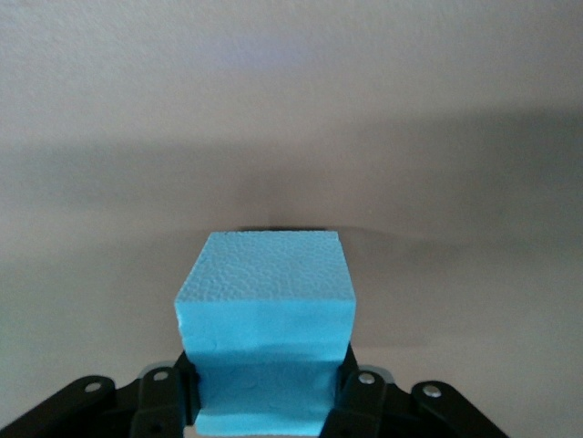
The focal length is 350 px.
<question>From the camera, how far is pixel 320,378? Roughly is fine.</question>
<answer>5 inches</answer>
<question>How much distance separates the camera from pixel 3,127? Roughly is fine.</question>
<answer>6 inches</answer>
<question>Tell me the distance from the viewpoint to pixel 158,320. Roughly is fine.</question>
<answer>8 inches</answer>
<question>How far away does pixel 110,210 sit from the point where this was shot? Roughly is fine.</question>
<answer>7 inches</answer>
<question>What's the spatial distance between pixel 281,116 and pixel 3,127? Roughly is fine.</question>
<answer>5 inches</answer>
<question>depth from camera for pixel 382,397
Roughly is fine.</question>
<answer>4 inches</answer>
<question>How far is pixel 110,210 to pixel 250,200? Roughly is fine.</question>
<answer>3 inches</answer>
